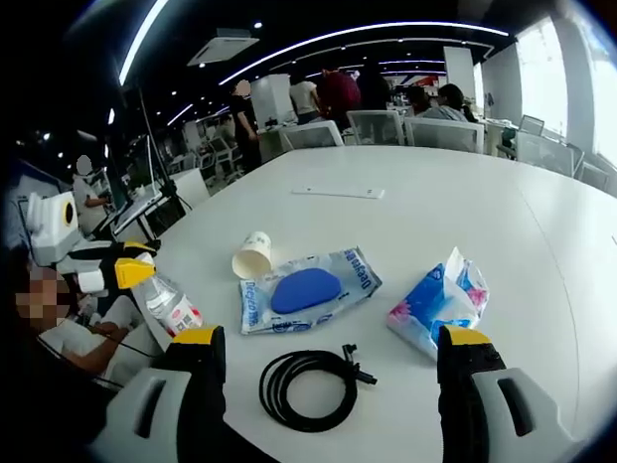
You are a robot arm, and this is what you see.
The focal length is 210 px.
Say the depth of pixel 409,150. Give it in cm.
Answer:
approximately 90.0 cm
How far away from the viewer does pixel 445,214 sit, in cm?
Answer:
approximately 42.9 cm
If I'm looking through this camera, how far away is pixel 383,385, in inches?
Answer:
approximately 7.5 in
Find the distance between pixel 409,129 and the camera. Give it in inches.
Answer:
approximately 41.1 in
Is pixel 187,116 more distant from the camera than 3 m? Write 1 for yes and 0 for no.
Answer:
1
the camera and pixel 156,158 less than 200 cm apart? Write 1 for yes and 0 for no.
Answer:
1
